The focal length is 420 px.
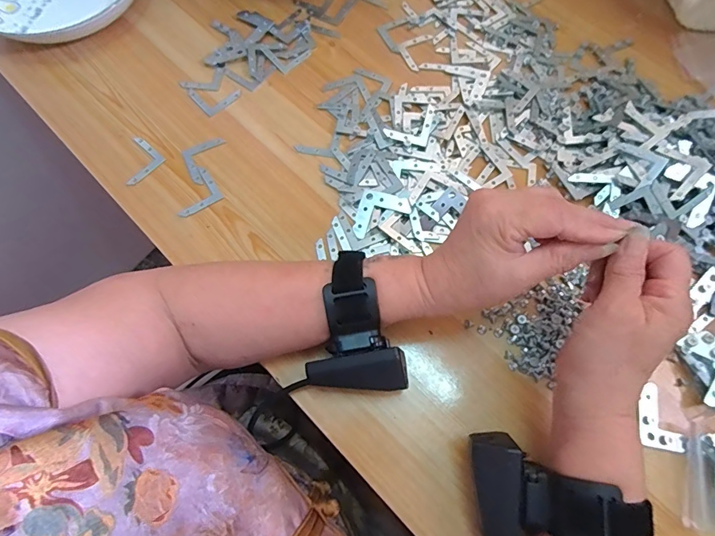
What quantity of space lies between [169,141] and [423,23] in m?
0.304

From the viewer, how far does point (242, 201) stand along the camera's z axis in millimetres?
383

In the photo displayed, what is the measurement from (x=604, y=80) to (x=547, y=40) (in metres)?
0.076

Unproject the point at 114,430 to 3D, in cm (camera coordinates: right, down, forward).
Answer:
(-10.5, 7.1, 18.1)

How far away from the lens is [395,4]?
47.8 cm

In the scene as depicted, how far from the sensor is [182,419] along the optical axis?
0.209 metres

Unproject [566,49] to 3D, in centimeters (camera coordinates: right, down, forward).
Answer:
(22.4, -23.5, 44.7)

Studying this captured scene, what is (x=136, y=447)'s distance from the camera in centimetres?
18.3

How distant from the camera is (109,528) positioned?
156 mm

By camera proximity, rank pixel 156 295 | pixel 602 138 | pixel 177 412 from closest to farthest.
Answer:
pixel 177 412 → pixel 156 295 → pixel 602 138

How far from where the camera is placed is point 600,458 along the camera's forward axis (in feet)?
0.764

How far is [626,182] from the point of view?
0.364 metres

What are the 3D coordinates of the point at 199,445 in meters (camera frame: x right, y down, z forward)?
(-0.077, 0.087, 0.204)

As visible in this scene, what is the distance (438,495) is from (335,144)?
313mm

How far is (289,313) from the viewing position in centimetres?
27.9

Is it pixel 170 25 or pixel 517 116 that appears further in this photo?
pixel 170 25

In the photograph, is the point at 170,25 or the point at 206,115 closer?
the point at 206,115

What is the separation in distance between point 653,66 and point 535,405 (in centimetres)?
38.2

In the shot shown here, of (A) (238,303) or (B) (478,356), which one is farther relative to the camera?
(B) (478,356)

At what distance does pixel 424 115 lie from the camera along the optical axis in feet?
1.313

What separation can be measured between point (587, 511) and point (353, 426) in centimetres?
15.6

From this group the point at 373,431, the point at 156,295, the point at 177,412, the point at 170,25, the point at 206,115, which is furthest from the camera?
the point at 170,25

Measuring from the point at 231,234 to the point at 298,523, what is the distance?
0.244 m
